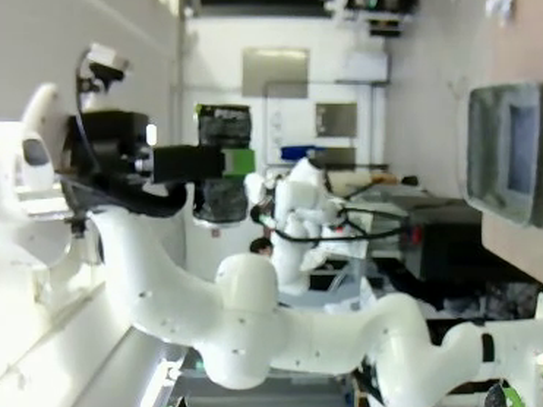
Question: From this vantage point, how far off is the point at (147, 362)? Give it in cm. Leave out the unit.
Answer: 467.8

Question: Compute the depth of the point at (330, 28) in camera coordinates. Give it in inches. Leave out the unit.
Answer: 254.6

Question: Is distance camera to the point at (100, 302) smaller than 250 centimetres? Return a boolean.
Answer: False

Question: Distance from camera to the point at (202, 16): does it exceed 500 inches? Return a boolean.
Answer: False

